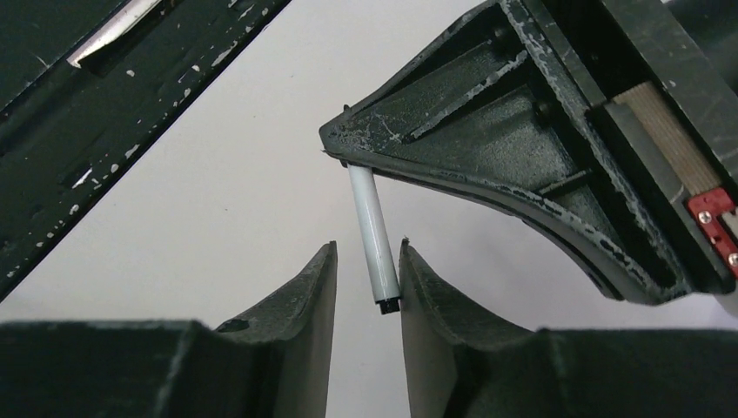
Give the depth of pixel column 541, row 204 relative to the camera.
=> Pixel column 541, row 204 is at a depth of 4.1 inches.
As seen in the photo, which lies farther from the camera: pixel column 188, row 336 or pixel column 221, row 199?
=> Between pixel column 188, row 336 and pixel column 221, row 199, the object deeper in the scene is pixel column 221, row 199.
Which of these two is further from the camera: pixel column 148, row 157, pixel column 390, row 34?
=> Of pixel column 148, row 157 and pixel column 390, row 34, the one with the larger depth is pixel column 390, row 34.
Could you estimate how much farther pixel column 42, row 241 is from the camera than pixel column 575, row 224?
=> With pixel column 575, row 224 set to zero depth, pixel column 42, row 241 sits at 4.9 inches.
